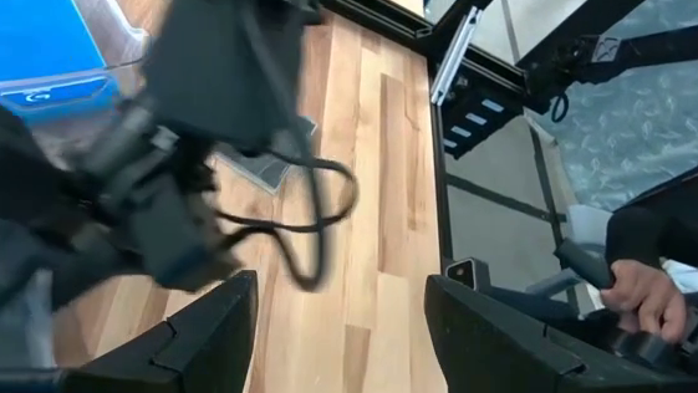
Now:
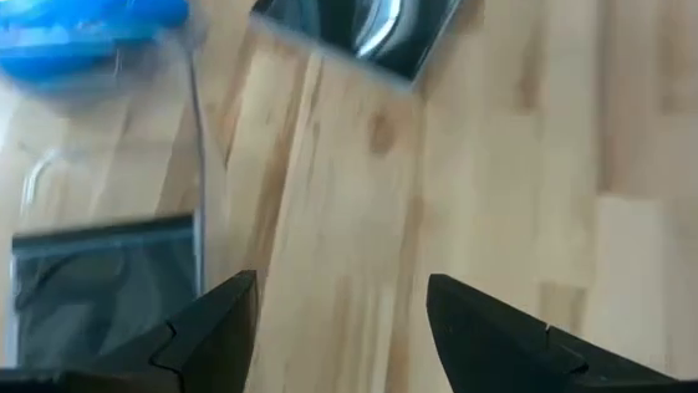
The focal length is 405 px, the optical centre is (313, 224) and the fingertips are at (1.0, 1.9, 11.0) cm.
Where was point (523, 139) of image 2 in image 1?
[339, 234]
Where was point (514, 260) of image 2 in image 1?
[332, 309]
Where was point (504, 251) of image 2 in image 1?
[326, 303]
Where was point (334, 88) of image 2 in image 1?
[224, 183]
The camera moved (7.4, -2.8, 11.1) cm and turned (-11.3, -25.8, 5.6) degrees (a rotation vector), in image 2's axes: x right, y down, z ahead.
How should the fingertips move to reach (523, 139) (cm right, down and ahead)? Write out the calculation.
Match in image 1: (339, 234)
Lens distortion: small, but the point shifts too little to triangulate reliably
Depth by eye ~ 29.8 cm
Right of the camera ~ 15.6 cm
Down from the camera ~ -6.3 cm
Offset = (right, down, depth) - fingertips = (15.6, -6.3, 29.8) - (1.0, 1.9, 11.0) = (14.6, -8.2, 18.8) cm
If I closed now, would that point be between the fingertips? no
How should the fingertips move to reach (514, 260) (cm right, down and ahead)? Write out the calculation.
Match in image 1: (332, 309)
Lens distortion: small
Without the rotation = (332, 309) rotated by (11.3, 25.8, -5.6) degrees = (536, 220)
Disparity in y = 220 - 260 = -40 px
Pixels from centre = 220 - 224 = -4 px
Depth = (focal length * move down - pixels from centre * move ahead) / disparity = (405 * (-2.8) - (-4) * 11.1) / (-40) = (-1134 - (-44.4)) / (-40) = -1089.6 / (-40) = 27.2 cm
Right of the camera = (x - centre x) * depth / focal length = (514 - 313) * 27.2 / 405 = 13.5 cm
Down from the camera = (y - centre y) * depth / focal length = (260 - 224) * 27.2 / 405 = 2.4 cm
Offset = (right, down, depth) - fingertips = (13.5, 2.4, 27.2) - (1.0, 1.9, 11.0) = (12.5, 0.5, 16.2) cm
If I closed now, would that point be between the fingertips? no
